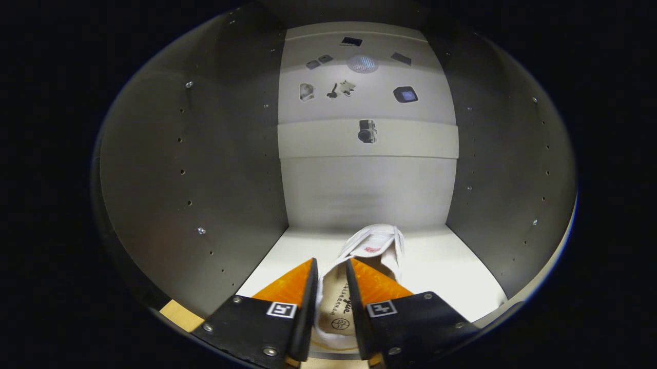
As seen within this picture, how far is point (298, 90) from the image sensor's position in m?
0.256

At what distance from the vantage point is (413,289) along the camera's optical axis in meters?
0.152

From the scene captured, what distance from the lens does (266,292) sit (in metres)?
0.080

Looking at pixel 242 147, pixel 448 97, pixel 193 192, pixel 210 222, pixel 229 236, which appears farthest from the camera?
pixel 448 97

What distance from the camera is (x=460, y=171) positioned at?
0.797ft

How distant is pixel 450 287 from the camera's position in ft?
0.446

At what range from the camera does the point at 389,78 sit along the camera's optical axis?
0.756 feet

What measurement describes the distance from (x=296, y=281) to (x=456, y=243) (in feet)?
0.903

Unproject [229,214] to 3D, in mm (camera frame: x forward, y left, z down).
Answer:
(165, 120, 31)

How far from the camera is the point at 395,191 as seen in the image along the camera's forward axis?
28.6 centimetres

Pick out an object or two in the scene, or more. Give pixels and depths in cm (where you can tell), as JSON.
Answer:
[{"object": "white shoe", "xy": [367, 256]}, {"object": "shoe cabinet", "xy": [369, 189], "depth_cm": 29.1}]

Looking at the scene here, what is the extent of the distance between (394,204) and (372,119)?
0.580 ft

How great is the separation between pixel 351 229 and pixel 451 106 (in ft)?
1.138

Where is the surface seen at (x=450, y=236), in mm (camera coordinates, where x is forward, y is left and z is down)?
(251, -222, 97)

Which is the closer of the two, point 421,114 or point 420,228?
point 421,114

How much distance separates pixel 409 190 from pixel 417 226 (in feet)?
0.299

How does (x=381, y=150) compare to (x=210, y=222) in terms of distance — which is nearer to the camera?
(x=210, y=222)

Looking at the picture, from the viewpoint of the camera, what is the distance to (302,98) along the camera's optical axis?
0.852 ft
